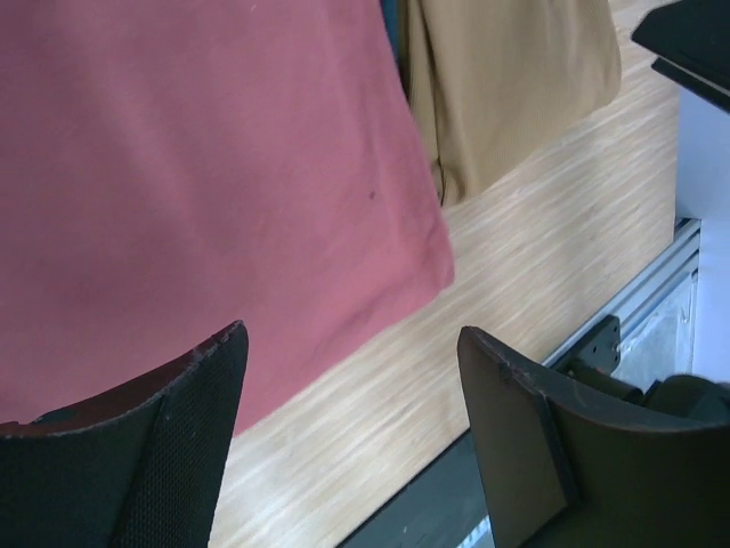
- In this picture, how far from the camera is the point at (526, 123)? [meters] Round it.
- 0.28 meters
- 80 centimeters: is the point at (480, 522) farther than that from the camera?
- no
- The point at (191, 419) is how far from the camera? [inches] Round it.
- 4 inches
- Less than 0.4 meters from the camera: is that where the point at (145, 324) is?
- yes
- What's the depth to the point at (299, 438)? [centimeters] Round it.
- 28 centimeters
